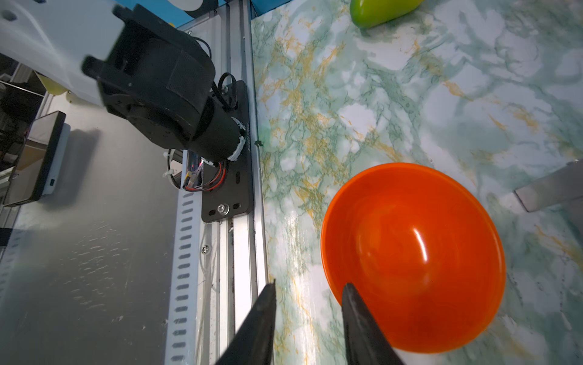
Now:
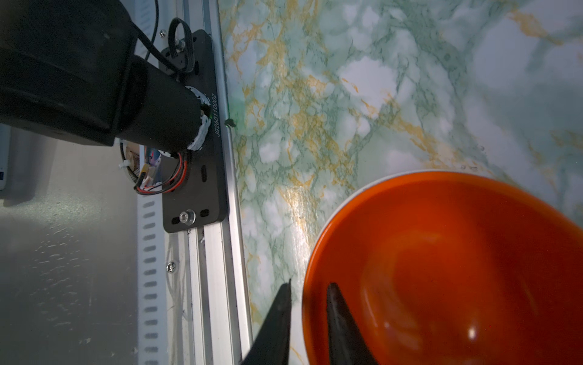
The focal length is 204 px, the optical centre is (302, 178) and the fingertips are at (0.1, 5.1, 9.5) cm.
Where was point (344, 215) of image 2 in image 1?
[342, 192]
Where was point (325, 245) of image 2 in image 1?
[329, 215]
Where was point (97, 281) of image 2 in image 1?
[134, 267]
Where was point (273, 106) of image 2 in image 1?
[292, 132]
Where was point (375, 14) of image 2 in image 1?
[362, 77]
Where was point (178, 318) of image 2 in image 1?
[207, 291]
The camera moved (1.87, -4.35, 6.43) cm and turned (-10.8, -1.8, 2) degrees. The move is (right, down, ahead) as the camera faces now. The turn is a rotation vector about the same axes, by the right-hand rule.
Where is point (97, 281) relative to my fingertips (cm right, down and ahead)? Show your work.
In image 1: (134, 267)
Lens distortion: small
Without the rotation = (134, 267) rotated by (10.8, 1.8, -2) degrees = (157, 228)
Disparity in x = 157 − 97 = 60 px
Pixels from centre = 157 − 302 = -145 px
Depth = (focal length × move right − pixels from centre × move ahead) / disparity = (204 × 1.87 − (-145) × 6.43) / 60 = (381.48 − (-932.35)) / 60 = 1313.83 / 60 = 21.9 cm
Right of the camera ≈ -22.1 cm
Down from the camera ≈ 10.3 cm
Offset = (right, down, depth) − fingertips = (-22.1, 10.3, 21.9) − (0.1, 5.1, 9.5) = (-22.2, 5.2, 12.4) cm
Between the fingers? no
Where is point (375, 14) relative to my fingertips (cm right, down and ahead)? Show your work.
In image 1: (362, 77)
Lens distortion: small
Without the rotation = (362, 77) rotated by (10.8, 1.8, -2) degrees = (372, 19)
Disparity in y = 19 − 14 = 5 px, too small to triangulate
Estimated depth ≈ 18.1 cm
Right of the camera ≈ 6.4 cm
Down from the camera ≈ -13.6 cm
Offset = (right, down, depth) − fingertips = (6.4, -13.6, 18.1) − (0.1, 5.1, 9.5) = (6.3, -18.7, 8.6) cm
Between the fingers? no
